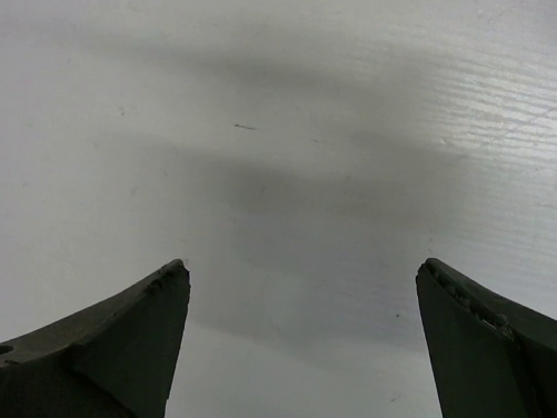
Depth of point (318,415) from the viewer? 220 millimetres
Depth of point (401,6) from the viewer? 170 millimetres
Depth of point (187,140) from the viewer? 207 millimetres
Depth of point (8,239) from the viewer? 249 millimetres
